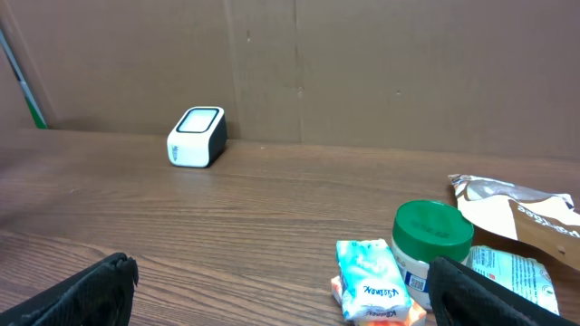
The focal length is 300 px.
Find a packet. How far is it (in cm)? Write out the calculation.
Pixel: (375, 294)
Endpoints: (342, 282), (402, 279)
Apparent size = √((402 − 342)² + (282 − 279)²) = 60 px
Physical size ≈ 5.0 cm
Distance = focal length × physical size / apparent size = 300 × 5.0 / 60 = 25.0 cm
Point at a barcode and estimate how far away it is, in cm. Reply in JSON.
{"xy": [418, 283], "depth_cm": 26.1}
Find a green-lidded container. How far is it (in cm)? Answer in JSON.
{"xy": [431, 229], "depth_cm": 26.0}
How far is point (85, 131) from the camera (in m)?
0.822
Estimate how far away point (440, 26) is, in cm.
48.8
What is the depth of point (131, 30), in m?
0.667
